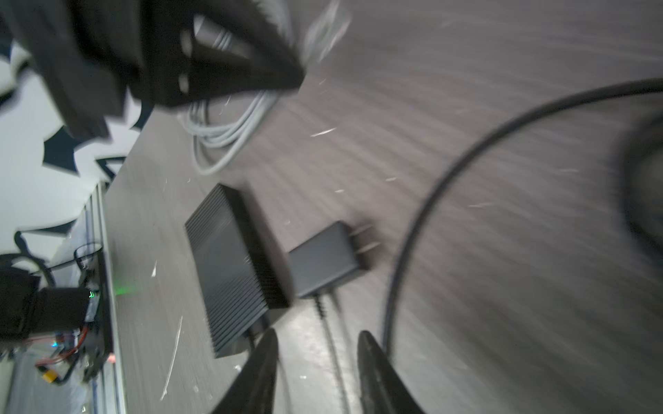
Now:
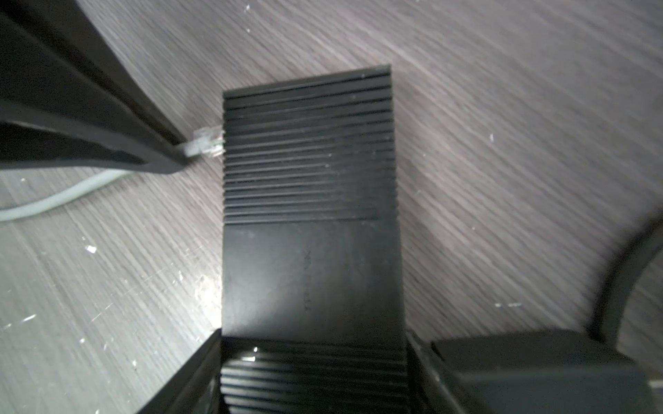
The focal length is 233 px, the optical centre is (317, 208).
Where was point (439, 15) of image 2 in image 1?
[424, 56]
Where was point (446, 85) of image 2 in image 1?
[431, 90]
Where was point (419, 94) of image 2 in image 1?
[415, 99]
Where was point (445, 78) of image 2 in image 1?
[429, 87]
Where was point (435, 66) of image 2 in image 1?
[423, 82]
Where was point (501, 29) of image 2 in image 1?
[461, 53]
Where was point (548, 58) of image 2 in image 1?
[492, 60]
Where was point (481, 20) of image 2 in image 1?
[449, 52]
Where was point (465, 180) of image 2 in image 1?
[446, 137]
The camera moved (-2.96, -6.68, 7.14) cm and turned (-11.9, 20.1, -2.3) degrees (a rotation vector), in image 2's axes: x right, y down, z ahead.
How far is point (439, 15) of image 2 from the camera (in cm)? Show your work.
Match in image 1: (424, 56)
Lens distortion: small, but non-square pixels can throw off triangulation
Depth ≈ 10.6 cm
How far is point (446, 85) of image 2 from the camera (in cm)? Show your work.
Match in image 1: (431, 90)
Lens distortion: small, but non-square pixels can throw off triangulation
Depth ≈ 10.3 cm
